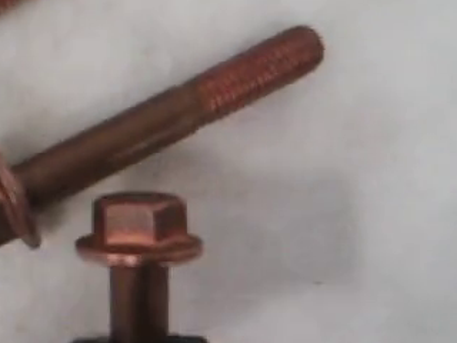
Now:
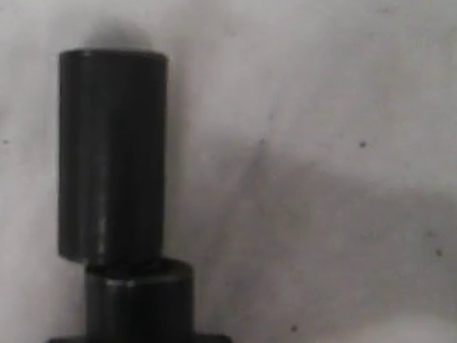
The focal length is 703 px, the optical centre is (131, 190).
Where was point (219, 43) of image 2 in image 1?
out of view
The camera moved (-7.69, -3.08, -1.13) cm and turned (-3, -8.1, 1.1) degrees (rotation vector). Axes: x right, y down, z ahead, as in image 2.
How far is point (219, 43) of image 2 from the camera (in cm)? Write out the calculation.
Match in image 1: out of view, so can't triangulate
Depth by eye ≈ 12.5 cm
